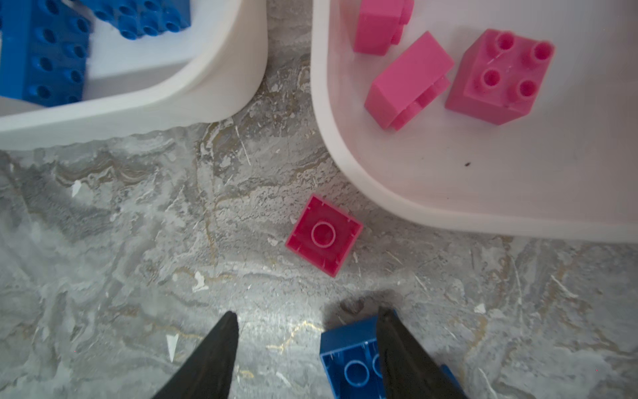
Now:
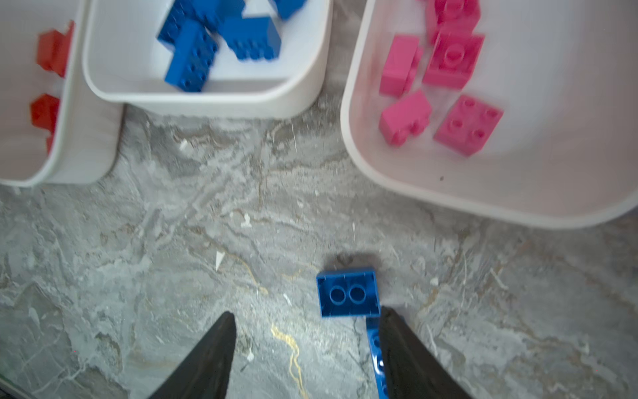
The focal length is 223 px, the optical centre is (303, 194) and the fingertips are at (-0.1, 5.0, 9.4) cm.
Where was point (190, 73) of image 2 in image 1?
[45, 75]
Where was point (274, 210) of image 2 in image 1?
[237, 258]
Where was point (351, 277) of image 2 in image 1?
[372, 343]
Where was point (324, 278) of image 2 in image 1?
[331, 354]
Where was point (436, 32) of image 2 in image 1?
out of view
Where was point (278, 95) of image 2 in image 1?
[187, 84]
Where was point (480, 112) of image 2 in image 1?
[523, 54]
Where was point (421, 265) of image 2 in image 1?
[459, 290]
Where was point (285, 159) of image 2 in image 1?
[237, 180]
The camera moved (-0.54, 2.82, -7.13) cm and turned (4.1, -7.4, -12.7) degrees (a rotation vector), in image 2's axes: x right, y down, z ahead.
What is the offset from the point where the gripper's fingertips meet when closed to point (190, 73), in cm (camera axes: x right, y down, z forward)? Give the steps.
In image 1: (45, 75)
Lens distortion: small
With the camera's turn undone = (45, 75) rotated by (-4.1, 7.4, 12.7) degrees = (136, 65)
Parallax in x = 136 − 190 = -54 px
Pixels from centre = 136 − 303 = -167 px
Depth = (focal length × move right − pixels from centre × move ahead) ÷ parallax = (223 × (-0.54) − (-167) × (-7.13)) ÷ (-54) = (-120.42 − 1190.71) ÷ (-54) = -1311.13 ÷ (-54) = 24.3 cm
Right of the camera ≈ -12.2 cm
Down from the camera ≈ -12.3 cm
From the fingertips = (right, down, depth) − fingertips = (-12.2, -12.3, 24.3) − (-0.1, 5.0, 9.4) = (-12.1, -17.3, 14.9) cm
Between the fingers? no
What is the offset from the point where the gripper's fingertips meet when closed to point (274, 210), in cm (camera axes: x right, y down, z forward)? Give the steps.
In image 1: (237, 258)
Lens distortion: small
With the camera's turn undone = (237, 258) rotated by (-4.1, 7.4, 12.7) degrees = (252, 260)
Parallax in y = 260 − 210 = 50 px
Pixels from centre = 260 − 194 = 66 px
Depth = (focal length × move down − pixels from centre × move ahead) ÷ parallax = (223 × 2.82 − 66 × (-7.13)) ÷ 50 = (628.86 − (-470.58)) ÷ 50 = 1099.44 ÷ 50 = 22.0 cm
Right of the camera ≈ -2.8 cm
Down from the camera ≈ 1.4 cm
From the fingertips = (right, down, depth) − fingertips = (-2.8, 1.4, 22.0) − (-0.1, 5.0, 9.4) = (-2.7, -3.6, 12.6) cm
Between the fingers? no
